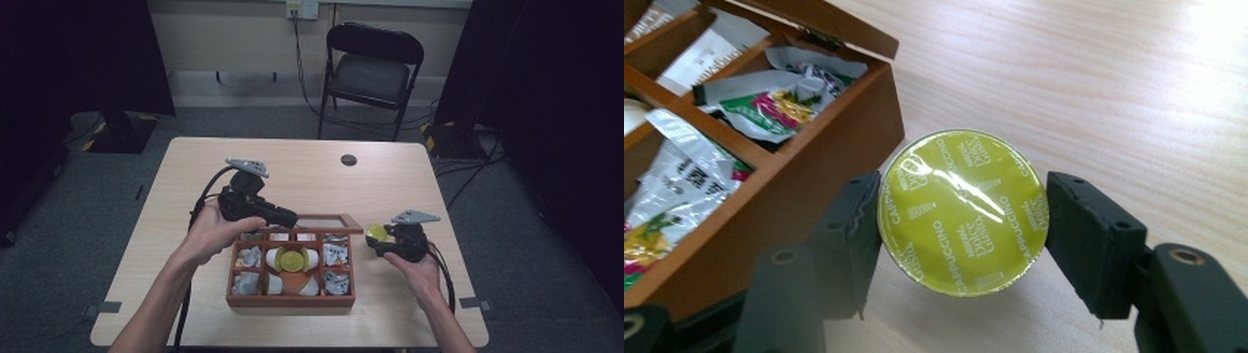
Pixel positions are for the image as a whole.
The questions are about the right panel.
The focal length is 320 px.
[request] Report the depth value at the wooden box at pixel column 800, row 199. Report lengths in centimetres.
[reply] In this image, the depth of the wooden box at pixel column 800, row 199 is roughly 13.0 cm.
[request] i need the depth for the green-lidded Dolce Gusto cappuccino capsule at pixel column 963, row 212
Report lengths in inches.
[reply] The green-lidded Dolce Gusto cappuccino capsule at pixel column 963, row 212 appears at a camera distance of 3.4 in.
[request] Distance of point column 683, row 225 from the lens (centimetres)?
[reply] From the lens, point column 683, row 225 is about 11.2 cm away.
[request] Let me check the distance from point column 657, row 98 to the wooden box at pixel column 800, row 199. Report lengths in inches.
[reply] Going straight from point column 657, row 98 to the wooden box at pixel column 800, row 199 covers 3.1 in.
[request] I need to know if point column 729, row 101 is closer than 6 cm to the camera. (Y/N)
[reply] N.
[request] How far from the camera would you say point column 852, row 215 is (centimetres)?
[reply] In this image, the depth of point column 852, row 215 is roughly 7.4 cm.
